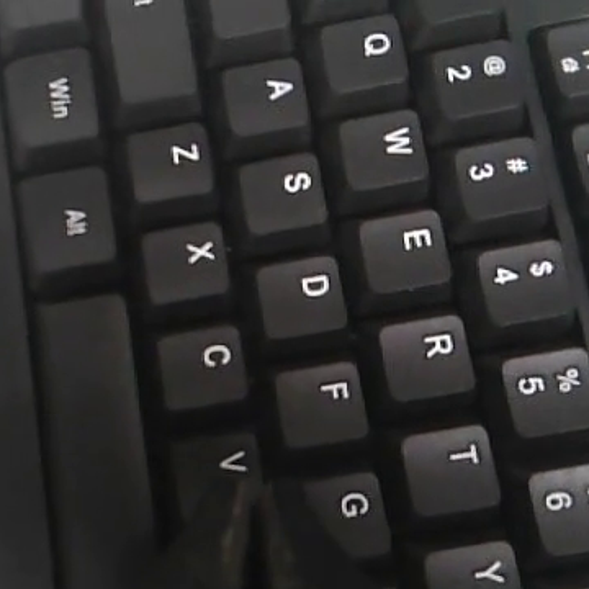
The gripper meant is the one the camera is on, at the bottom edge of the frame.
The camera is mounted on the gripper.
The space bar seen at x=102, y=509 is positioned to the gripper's left.
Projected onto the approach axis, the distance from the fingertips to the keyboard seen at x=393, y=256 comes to 4 centimeters.
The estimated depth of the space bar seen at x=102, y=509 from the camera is 13 centimeters.
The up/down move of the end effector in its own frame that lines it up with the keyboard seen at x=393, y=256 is 4 centimeters up.
